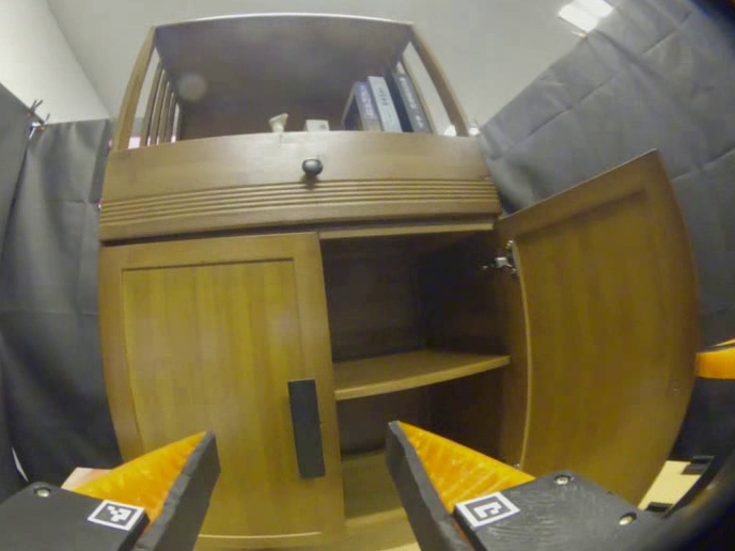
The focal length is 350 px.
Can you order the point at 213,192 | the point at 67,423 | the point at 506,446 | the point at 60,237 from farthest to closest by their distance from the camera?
the point at 60,237 > the point at 67,423 > the point at 506,446 > the point at 213,192

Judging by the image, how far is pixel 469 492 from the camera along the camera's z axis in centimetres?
9.0

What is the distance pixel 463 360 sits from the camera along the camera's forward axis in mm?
526

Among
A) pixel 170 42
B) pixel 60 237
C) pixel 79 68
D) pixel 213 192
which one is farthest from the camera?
pixel 79 68

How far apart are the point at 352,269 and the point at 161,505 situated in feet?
2.380

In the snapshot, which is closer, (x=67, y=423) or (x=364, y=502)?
(x=364, y=502)

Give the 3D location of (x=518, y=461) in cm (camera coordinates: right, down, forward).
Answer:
(24.8, 31.5, 41.3)

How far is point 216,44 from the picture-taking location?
0.593m

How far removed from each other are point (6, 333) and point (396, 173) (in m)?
1.133

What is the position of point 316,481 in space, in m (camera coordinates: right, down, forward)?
(-0.050, 0.312, 0.377)

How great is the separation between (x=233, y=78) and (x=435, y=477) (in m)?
1.000

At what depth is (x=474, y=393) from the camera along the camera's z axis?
58.1 cm

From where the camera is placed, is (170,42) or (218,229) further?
(170,42)

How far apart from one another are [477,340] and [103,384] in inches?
38.39

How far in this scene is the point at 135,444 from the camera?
0.317 m

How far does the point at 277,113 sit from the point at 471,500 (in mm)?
1076

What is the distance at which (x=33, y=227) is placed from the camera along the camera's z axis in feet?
2.254

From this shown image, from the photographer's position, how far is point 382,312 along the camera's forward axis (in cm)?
80.0

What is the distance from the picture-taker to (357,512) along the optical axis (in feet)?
1.483

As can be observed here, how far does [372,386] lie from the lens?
435 millimetres

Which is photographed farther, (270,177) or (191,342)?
(270,177)

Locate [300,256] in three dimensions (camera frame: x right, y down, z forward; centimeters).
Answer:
(-8.3, -2.7, 42.1)

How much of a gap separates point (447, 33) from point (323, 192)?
259.7 centimetres
